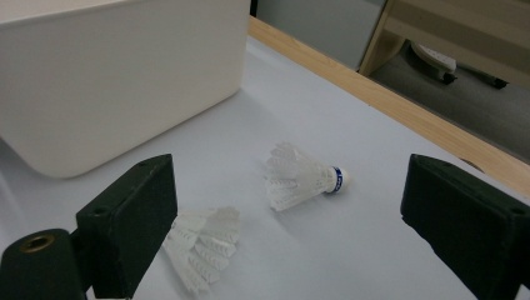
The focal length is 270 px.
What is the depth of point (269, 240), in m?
0.236
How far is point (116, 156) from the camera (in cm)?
27.6
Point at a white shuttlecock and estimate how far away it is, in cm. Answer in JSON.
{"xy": [203, 235], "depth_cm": 23.2}
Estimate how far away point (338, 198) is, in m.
0.274
